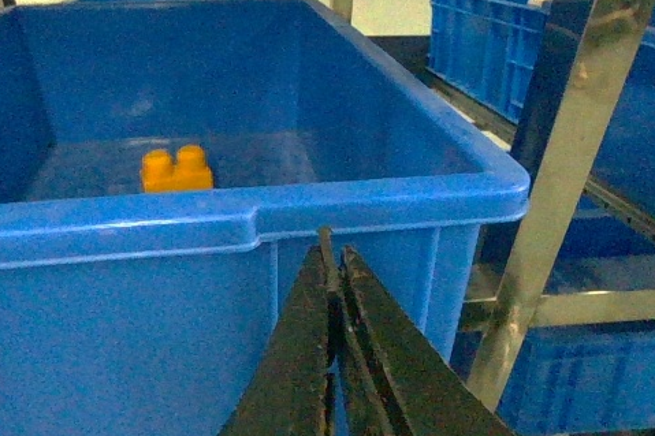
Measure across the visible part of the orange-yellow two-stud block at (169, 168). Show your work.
Physical size ≈ 6.2 cm
Edges: (140, 171), (207, 166)
Size in the image = √((207 - 140)² + (171 - 166)²) = 67 px
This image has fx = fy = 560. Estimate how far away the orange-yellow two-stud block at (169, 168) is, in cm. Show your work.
Depth = focal length × physical size / size in the image = 560 × 6.2 / 67 = 51.8 cm
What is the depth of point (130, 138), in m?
0.698
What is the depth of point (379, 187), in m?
0.223
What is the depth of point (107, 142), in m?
0.690
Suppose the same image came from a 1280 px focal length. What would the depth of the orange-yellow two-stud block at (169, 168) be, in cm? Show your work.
Depth = focal length × physical size / size in the image = 1280 × 6.2 / 67 = 118.4 cm
